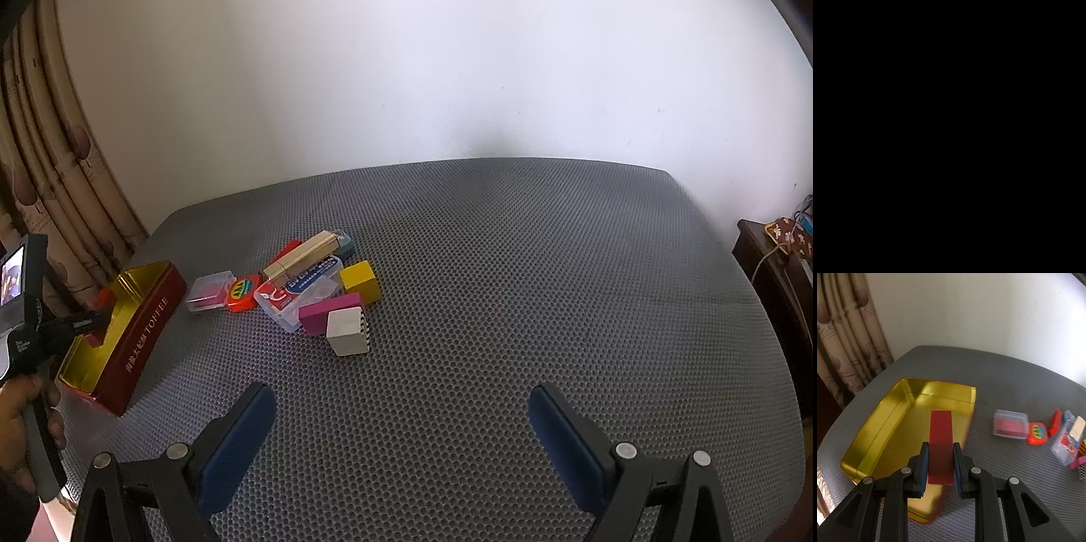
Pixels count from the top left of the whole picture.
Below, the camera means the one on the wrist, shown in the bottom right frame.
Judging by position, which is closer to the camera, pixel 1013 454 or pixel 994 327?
pixel 1013 454

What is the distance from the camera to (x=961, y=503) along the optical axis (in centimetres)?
15.7

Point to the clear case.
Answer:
(1010, 425)

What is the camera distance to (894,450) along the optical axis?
22.8cm

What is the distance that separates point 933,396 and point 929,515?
0.803ft

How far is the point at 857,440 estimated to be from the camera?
183 millimetres

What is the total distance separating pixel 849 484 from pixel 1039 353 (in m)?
0.684

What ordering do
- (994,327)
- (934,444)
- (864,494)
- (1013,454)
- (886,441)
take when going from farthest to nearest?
(994,327)
(886,441)
(1013,454)
(934,444)
(864,494)

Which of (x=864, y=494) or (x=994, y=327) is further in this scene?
(x=994, y=327)

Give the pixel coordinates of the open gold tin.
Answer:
(876, 438)

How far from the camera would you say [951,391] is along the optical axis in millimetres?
265

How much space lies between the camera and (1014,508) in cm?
4.3

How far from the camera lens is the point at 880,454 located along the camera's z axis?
22.0 cm

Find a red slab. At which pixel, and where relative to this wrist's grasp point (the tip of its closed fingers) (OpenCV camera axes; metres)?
[940,438], offset (-0.001, -0.010, -0.007)

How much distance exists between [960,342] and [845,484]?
613mm

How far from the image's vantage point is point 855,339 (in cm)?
48.9

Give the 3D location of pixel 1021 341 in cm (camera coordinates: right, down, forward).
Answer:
(26.2, -24.5, 36.9)

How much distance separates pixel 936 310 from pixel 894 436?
0.498m

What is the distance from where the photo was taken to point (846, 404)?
513 millimetres

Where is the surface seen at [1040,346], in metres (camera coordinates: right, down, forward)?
(0.330, -0.225, 0.342)
